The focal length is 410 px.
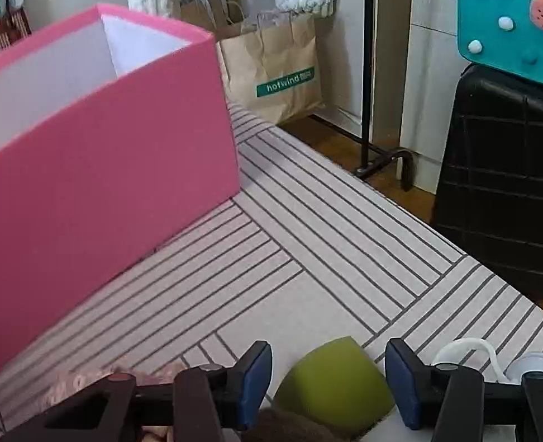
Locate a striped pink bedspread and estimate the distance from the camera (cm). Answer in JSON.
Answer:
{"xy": [333, 261], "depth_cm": 23.2}

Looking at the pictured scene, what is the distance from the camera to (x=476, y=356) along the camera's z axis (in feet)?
0.589

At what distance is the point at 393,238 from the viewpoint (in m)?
0.239

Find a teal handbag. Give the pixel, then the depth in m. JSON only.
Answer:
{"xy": [540, 32], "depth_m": 0.538}

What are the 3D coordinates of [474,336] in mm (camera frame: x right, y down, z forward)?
(102, 57, 187)

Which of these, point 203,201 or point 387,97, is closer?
point 203,201

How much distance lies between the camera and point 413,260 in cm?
22.5

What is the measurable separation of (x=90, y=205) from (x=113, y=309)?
6.3 centimetres

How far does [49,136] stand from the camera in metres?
0.169

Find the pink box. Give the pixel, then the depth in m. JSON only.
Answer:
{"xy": [54, 183], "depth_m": 0.182}

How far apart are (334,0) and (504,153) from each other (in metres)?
0.728

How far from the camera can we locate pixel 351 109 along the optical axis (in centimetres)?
133.5

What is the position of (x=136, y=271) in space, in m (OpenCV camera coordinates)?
(-0.083, 0.029, 0.243)

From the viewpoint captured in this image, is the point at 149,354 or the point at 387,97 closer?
the point at 149,354

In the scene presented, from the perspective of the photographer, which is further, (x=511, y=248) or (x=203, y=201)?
(x=511, y=248)

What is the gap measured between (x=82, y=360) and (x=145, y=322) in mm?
43

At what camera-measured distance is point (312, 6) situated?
1.091 meters

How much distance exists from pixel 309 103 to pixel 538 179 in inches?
28.26

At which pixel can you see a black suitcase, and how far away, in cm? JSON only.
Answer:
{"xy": [534, 183], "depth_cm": 66.3}

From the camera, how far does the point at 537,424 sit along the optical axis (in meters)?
0.058

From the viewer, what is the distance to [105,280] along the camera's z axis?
0.774 feet
